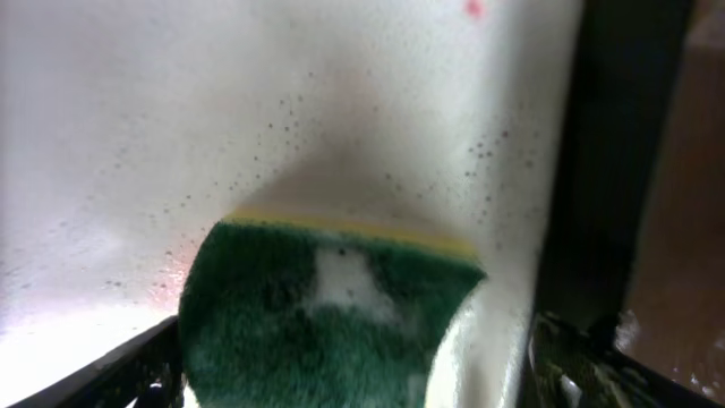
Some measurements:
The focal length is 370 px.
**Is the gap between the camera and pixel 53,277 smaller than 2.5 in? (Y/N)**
N

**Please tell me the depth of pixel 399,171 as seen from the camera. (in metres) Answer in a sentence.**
Looking through the camera, pixel 399,171 is about 0.106 m away.

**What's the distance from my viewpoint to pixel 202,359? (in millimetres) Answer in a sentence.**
Pixel 202,359 lies at roughly 87 mm from the camera.

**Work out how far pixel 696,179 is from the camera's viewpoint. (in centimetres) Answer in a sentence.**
Pixel 696,179 is at a depth of 12.5 cm.

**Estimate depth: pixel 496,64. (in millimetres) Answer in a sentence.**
In camera coordinates, pixel 496,64 has a depth of 103 mm.

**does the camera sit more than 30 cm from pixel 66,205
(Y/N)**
N

